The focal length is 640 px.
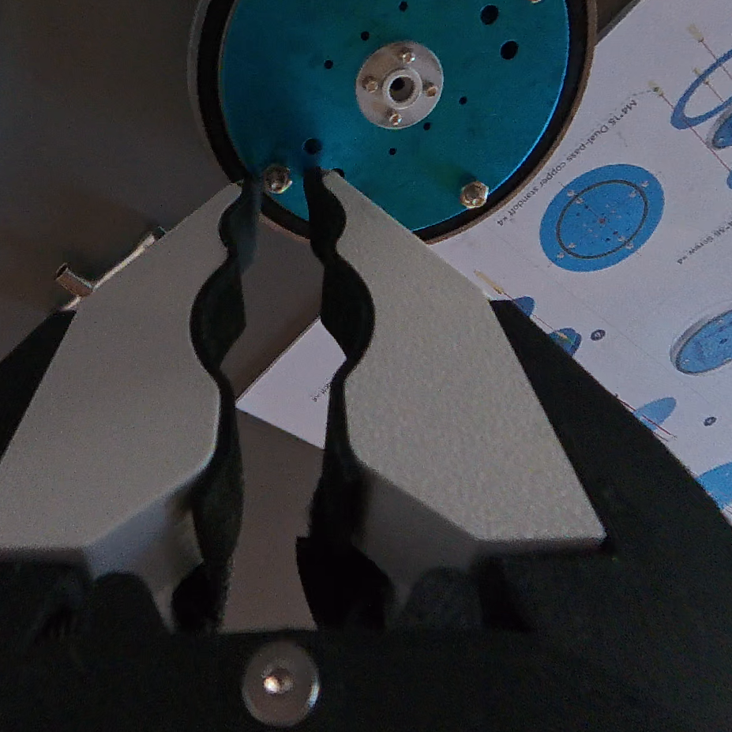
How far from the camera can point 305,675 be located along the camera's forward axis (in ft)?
0.188

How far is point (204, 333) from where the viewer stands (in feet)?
0.309

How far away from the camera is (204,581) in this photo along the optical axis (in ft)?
0.902

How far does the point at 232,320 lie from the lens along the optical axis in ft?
0.353

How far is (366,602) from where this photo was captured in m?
0.306

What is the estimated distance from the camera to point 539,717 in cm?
5.7

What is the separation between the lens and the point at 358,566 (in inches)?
11.71

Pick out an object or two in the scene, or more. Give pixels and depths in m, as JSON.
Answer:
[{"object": "corner nut", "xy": [277, 179], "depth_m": 0.144}]

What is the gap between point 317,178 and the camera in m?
0.124
